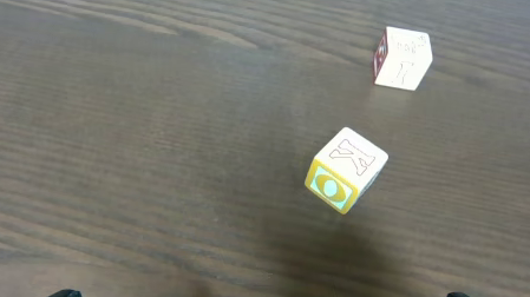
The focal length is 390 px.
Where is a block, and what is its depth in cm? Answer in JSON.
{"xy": [348, 162], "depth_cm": 20.2}
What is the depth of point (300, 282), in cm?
19.6
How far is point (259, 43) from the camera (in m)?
0.292
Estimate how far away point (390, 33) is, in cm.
26.5
